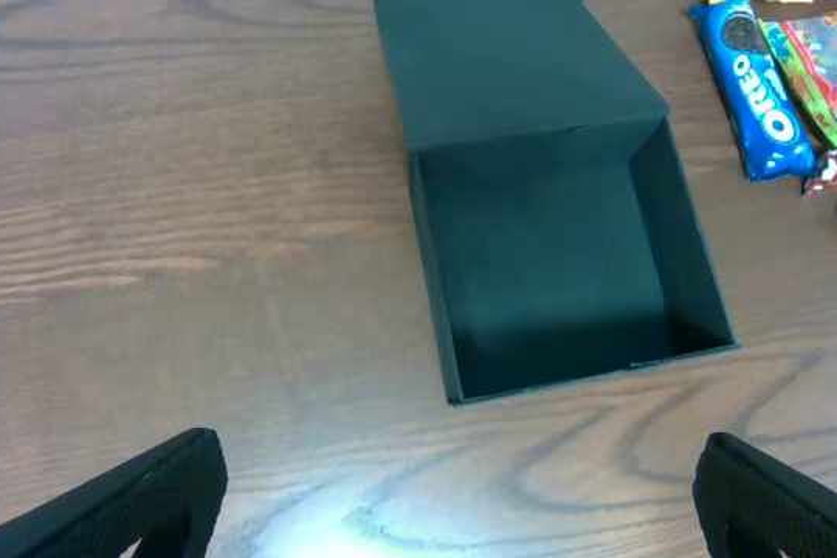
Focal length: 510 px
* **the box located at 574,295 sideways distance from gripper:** Right 3.9 in.
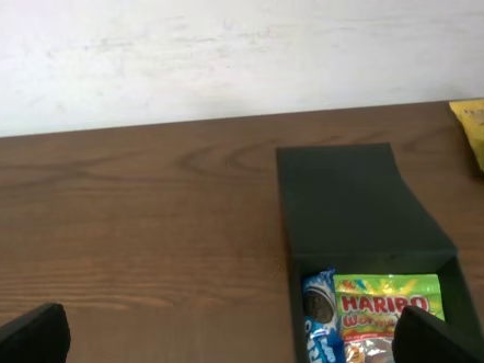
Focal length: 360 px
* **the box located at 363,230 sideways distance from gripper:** Right 7.1 in.
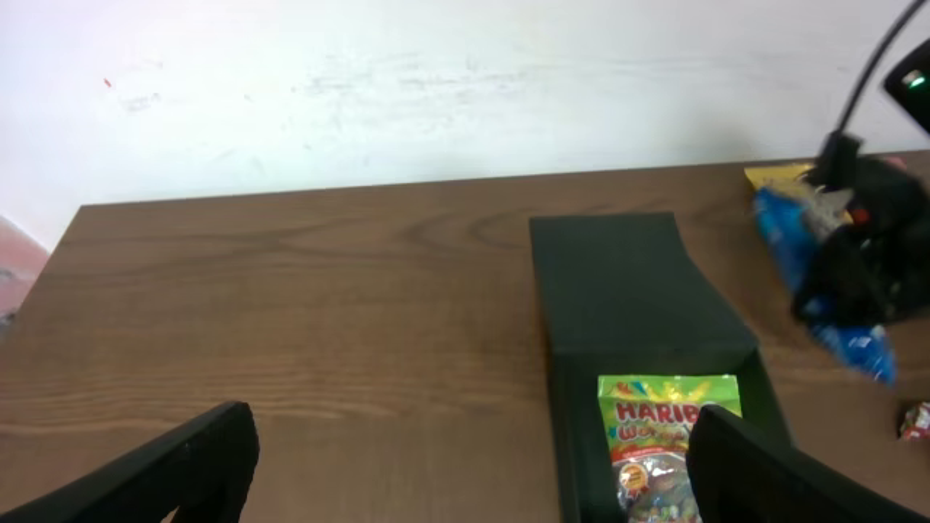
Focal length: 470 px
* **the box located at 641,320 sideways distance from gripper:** Right 7.2 in.
